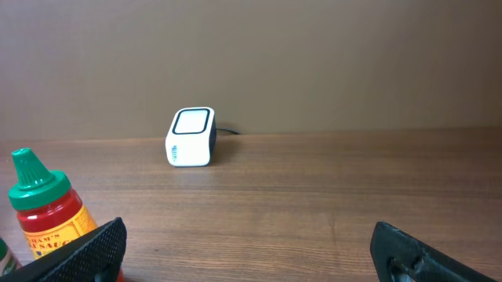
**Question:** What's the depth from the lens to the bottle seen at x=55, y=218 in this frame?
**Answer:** approximately 20.3 centimetres

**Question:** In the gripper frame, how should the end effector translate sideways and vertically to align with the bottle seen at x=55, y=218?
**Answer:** left 15.7 centimetres, down 7.1 centimetres

